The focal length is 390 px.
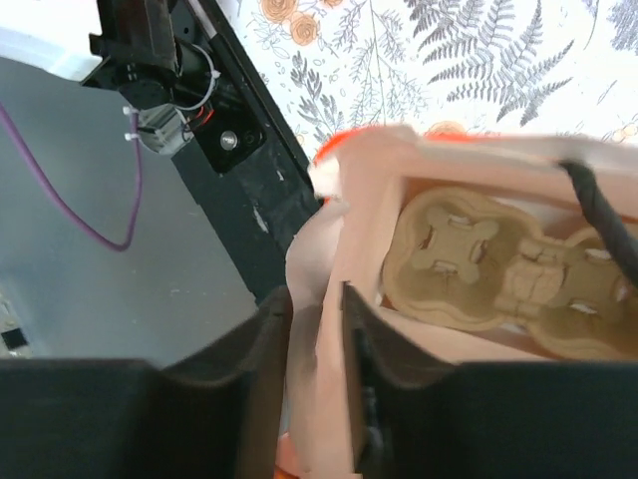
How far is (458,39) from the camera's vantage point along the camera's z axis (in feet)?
1.08

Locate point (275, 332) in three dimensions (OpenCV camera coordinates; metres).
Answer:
(-0.012, 0.025, 0.109)

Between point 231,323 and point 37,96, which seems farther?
point 37,96

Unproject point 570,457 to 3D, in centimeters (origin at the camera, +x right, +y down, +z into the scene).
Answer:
(1.9, 1.6, 2.9)

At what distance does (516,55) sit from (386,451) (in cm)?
34.4

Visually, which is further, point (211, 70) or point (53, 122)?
point (53, 122)

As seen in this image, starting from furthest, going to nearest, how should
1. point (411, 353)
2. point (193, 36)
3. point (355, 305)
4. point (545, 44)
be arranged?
point (193, 36)
point (545, 44)
point (355, 305)
point (411, 353)

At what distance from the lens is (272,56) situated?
0.39m

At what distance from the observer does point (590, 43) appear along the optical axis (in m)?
0.30

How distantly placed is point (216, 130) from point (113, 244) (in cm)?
20.9

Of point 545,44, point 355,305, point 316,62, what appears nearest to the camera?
point 355,305

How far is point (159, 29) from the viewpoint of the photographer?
0.30 meters

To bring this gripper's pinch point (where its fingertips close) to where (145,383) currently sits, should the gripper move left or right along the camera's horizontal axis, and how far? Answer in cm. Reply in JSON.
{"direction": "left", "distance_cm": 1.6}

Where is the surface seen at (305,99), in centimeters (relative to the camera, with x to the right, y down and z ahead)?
(-1.4, -14.1, 38.1)

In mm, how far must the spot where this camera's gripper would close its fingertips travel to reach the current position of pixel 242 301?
299

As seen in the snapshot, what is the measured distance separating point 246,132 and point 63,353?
42.2cm

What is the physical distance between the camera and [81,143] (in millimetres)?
493

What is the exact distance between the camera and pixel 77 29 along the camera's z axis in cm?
25.8

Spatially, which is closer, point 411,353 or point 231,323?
point 411,353

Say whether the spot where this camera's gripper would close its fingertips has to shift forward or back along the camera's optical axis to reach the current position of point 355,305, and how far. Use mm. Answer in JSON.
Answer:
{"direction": "back", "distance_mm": 30}

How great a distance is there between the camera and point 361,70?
35.9 centimetres

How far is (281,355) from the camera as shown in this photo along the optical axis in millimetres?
126

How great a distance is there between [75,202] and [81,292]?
0.12m

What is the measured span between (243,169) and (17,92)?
1.213ft

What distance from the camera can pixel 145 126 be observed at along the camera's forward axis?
0.46 metres

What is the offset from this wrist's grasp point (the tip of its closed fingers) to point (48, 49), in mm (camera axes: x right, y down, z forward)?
(-176, -147, 105)

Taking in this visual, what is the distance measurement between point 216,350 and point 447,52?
33.7 cm
